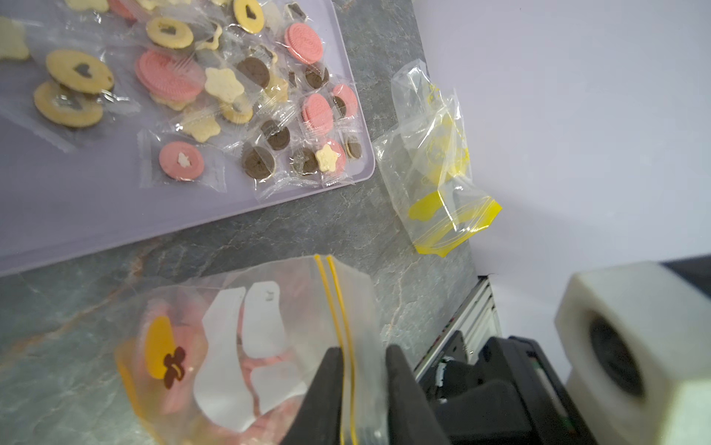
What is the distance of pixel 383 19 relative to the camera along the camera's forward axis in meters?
0.480

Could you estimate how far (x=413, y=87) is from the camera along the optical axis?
379 millimetres

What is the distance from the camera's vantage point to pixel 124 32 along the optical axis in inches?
7.73

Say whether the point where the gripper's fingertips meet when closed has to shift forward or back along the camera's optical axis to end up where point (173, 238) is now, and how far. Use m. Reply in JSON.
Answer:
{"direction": "forward", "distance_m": 0.110}

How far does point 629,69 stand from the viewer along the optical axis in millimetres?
435

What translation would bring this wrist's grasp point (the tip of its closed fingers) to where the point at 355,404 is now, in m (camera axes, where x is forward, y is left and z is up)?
(-0.017, 0.001, -0.004)

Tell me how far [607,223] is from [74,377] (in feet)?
2.467

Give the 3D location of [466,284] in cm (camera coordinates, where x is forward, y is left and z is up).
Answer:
(57.0, -24.5, -13.9)

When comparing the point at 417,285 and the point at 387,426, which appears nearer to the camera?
the point at 387,426

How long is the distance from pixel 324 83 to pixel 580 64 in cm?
49.8

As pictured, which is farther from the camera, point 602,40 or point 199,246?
point 602,40

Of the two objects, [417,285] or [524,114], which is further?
[524,114]

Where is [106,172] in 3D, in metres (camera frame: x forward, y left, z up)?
(0.179, 0.181, 0.031)

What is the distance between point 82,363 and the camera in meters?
0.162

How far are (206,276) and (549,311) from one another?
712 mm

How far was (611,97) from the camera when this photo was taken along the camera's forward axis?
45.5 centimetres

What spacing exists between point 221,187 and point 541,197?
0.612 meters

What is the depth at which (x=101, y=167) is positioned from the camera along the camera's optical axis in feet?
0.584

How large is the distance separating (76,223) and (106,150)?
5.1 cm

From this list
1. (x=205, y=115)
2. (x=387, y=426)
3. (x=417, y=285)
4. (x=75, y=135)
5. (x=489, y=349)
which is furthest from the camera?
(x=417, y=285)

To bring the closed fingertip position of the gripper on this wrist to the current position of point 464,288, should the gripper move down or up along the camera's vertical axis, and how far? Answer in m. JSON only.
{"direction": "down", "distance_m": 0.095}

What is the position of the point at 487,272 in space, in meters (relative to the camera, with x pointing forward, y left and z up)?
(0.654, -0.337, -0.130)

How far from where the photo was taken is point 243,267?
9.42 inches

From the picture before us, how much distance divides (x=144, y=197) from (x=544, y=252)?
702 millimetres

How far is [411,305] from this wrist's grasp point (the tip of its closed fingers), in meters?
0.343

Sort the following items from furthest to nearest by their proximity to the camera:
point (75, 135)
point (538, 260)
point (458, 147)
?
1. point (538, 260)
2. point (458, 147)
3. point (75, 135)

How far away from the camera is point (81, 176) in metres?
0.170
